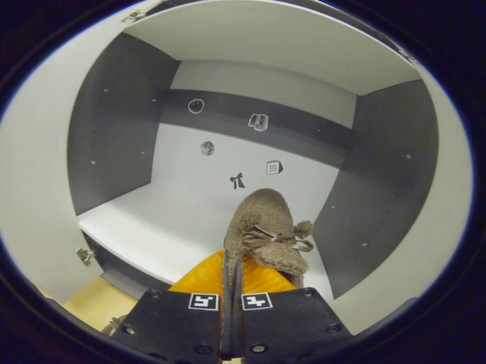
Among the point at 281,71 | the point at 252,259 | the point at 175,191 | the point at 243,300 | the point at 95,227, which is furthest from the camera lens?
the point at 175,191

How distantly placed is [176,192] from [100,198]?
0.727 ft

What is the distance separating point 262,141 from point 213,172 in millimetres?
150

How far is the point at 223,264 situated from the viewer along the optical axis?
4.30 inches

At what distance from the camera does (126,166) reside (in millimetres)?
309

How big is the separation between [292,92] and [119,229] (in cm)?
49.2

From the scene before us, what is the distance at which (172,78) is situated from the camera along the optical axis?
1.067 feet

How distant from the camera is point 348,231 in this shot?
236 millimetres

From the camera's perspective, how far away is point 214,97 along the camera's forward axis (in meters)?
0.343

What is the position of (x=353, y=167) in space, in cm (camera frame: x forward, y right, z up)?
(28.4, 23.5, 3.6)

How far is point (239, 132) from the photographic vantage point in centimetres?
36.5

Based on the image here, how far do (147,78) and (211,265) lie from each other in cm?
41.2

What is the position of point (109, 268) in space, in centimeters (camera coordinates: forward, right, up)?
(25.0, -34.8, -26.3)

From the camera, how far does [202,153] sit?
393mm

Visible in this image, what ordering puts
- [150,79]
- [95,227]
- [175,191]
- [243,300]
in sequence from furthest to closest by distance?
[175,191]
[150,79]
[95,227]
[243,300]

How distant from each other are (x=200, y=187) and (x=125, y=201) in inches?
7.99

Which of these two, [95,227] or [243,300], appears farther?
[95,227]

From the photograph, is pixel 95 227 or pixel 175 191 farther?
pixel 175 191

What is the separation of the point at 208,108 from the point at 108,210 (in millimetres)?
357

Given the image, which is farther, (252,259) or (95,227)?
(95,227)

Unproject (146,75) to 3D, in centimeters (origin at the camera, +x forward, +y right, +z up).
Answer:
(23.5, -20.6, 27.4)

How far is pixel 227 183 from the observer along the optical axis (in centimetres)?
40.9

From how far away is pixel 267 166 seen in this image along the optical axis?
38.2 centimetres
